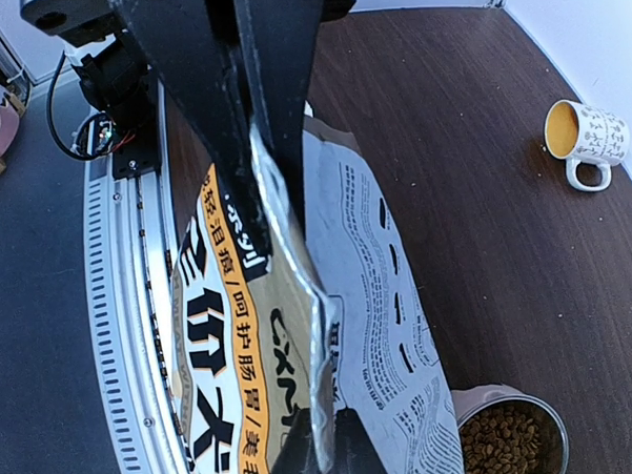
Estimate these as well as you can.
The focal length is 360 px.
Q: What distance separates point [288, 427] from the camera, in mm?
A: 104
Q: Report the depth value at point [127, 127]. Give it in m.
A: 0.423
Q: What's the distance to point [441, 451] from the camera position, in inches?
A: 6.7
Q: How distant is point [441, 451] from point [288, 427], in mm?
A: 121
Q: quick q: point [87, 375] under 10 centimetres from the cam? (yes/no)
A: no
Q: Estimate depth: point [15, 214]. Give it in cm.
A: 39.7
